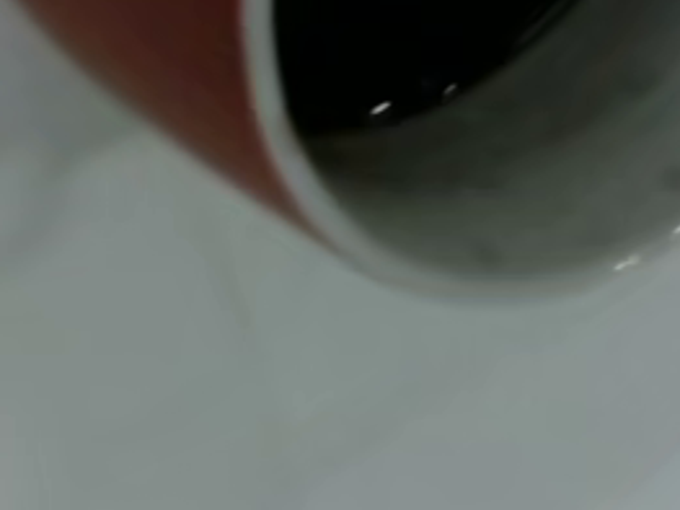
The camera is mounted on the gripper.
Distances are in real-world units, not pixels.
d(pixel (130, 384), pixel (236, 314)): 0.023 m
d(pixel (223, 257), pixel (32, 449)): 0.049 m
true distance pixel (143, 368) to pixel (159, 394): 0.008 m
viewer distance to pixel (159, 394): 0.285 m
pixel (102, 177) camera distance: 0.252 m
